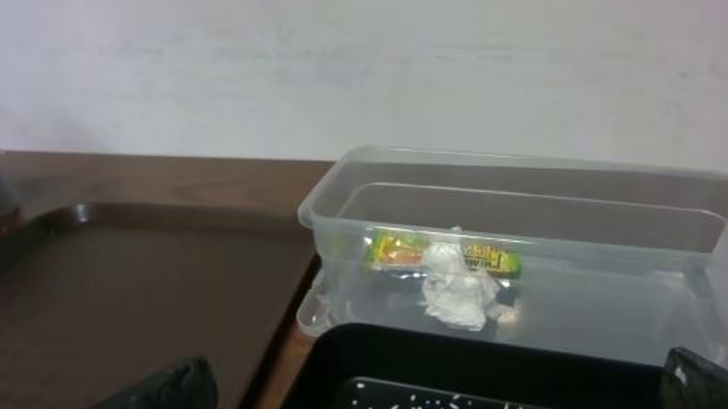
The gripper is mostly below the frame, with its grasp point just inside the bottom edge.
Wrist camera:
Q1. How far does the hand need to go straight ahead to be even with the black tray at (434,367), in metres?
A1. About 0.149 m along the axis.

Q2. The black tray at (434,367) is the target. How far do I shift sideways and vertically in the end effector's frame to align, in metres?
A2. You'd move 0.003 m to the right and 0.127 m down.

